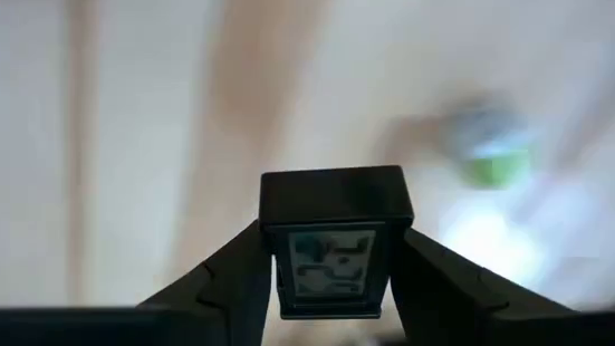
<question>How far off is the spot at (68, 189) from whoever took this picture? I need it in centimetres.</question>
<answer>Roughly 14.9 centimeters</answer>
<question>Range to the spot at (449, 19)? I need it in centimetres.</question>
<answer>Roughly 16.2 centimeters</answer>
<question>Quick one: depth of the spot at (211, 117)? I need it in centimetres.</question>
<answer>Roughly 15.2 centimeters</answer>
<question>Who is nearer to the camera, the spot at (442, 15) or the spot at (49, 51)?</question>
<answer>The spot at (49, 51)</answer>
